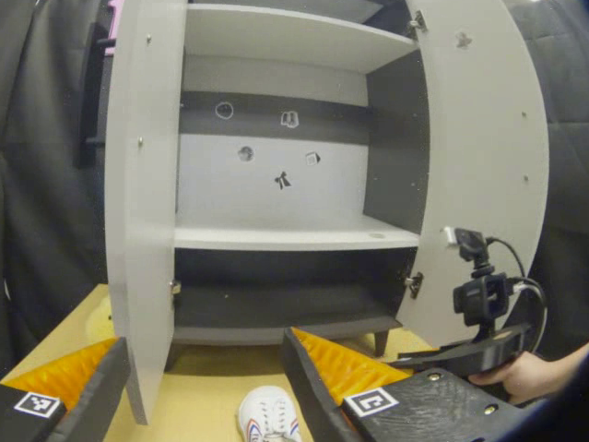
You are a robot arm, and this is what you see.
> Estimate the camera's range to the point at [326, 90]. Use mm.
662 millimeters
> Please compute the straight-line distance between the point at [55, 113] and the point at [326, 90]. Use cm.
77 centimeters
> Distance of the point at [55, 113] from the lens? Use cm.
59 centimeters
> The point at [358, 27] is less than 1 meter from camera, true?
yep
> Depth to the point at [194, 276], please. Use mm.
681 millimeters
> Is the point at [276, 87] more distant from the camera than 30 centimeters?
yep
